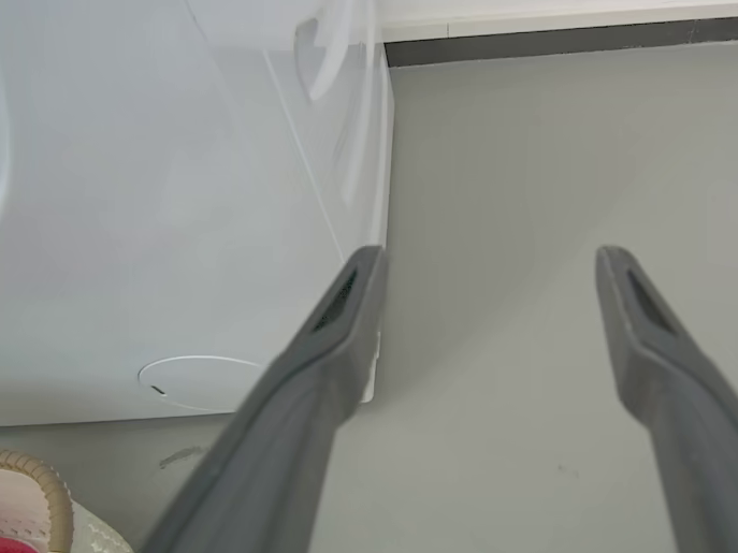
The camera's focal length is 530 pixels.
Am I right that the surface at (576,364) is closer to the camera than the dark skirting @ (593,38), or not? yes
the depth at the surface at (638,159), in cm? 63.6 cm
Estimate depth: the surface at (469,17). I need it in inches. 31.1 in
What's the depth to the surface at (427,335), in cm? 55.7 cm
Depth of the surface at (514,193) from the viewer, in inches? 25.5 in
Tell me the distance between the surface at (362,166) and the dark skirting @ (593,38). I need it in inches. 20.8 in
